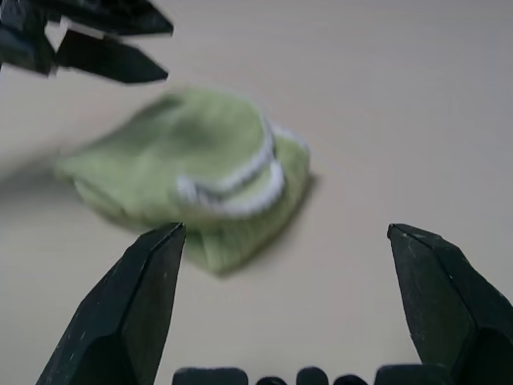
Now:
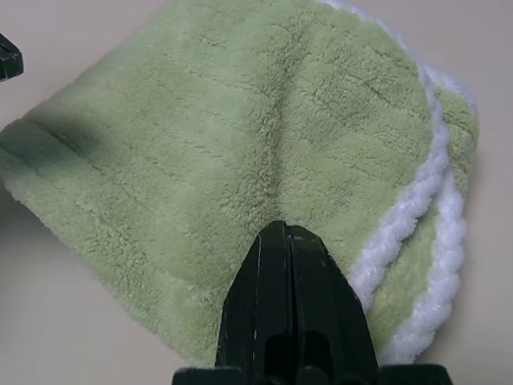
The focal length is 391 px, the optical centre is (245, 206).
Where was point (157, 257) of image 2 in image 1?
[140, 205]
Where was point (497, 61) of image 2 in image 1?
[344, 124]
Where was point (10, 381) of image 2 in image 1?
[59, 274]
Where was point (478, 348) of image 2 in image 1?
[299, 250]
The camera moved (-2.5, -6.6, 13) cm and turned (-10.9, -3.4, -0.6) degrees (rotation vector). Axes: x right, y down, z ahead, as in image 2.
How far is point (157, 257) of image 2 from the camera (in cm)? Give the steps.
Same point in image 1: (140, 205)
Lens distortion: small
Without the rotation = (140, 205) rotated by (10.9, 3.4, 0.6) degrees = (163, 129)
Disparity in y = 129 - 257 = -128 px
Pixels from centre = 129 - 206 = -77 px
Depth = (focal length * move down - pixels from centre * move ahead) / disparity = (391 * (-6.6) - (-77) * 13) / (-128) = (-2580.6 - (-1001)) / (-128) = -1579.6 / (-128) = 12.3 cm
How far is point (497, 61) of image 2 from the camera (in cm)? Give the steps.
Same point in image 1: (344, 124)
Lens distortion: small
Without the rotation = (344, 124) rotated by (10.9, 3.4, 0.6) degrees = (377, 41)
Disparity in x = 377 - 497 = -120 px
Pixels from centre = 377 - 245 = 132 px
Depth = (focal length * move right - pixels from centre * move ahead) / disparity = (391 * (-2.5) - 132 * 13) / (-120) = (-977.5 - 1716) / (-120) = -2693.5 / (-120) = 22.4 cm
